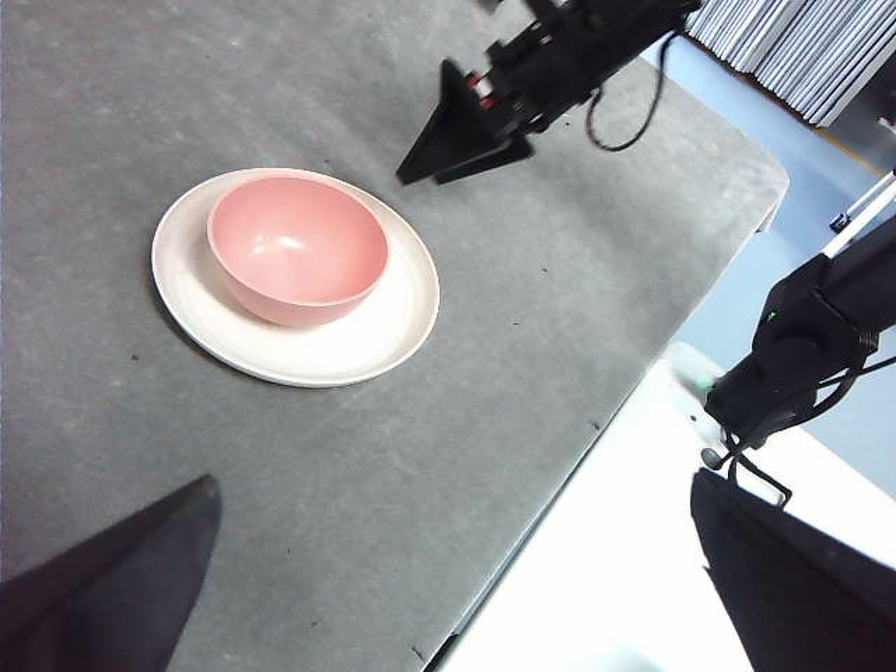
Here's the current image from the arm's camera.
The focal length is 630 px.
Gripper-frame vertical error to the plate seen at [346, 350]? Down 0.096 m
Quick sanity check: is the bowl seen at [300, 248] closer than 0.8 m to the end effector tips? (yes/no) Yes
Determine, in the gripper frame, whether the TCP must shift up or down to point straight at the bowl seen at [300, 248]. Down
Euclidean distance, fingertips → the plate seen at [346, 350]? 0.338 m
